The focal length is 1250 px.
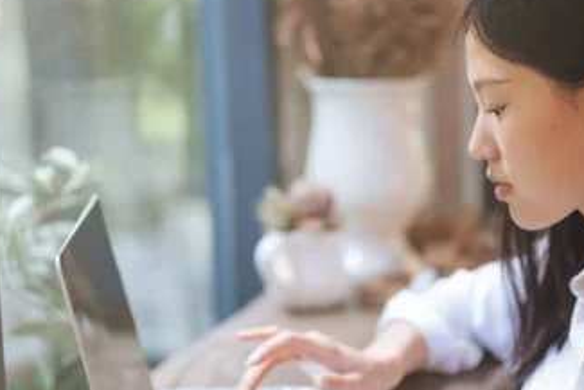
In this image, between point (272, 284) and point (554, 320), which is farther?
point (272, 284)

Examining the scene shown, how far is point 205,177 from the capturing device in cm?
250

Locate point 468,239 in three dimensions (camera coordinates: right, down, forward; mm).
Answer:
(323, 82, 2293)

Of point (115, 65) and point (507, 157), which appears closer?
point (507, 157)

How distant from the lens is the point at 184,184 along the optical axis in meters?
2.44

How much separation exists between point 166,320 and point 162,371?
56cm

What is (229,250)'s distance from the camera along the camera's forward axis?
2509 millimetres

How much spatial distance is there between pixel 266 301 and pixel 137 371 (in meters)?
0.76

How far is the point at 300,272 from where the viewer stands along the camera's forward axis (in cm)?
208

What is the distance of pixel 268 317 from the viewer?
2101mm

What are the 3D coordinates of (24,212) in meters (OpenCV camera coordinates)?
(-0.35, 0.02, 1.63)

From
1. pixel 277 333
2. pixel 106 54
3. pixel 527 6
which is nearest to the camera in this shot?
pixel 527 6

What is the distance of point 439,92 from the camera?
298 cm

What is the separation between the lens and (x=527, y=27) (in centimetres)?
133

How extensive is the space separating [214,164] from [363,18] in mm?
493

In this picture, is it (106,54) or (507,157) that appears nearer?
(507,157)

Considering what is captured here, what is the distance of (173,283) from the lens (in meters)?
2.41

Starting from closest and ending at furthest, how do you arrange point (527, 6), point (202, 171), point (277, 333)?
point (527, 6)
point (277, 333)
point (202, 171)

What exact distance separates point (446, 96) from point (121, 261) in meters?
1.10

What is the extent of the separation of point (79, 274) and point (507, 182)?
18.9 inches

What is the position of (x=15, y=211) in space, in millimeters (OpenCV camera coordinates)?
(-353, 21, 1605)

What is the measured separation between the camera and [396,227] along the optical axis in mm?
2282

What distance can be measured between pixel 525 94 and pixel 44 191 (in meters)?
0.70
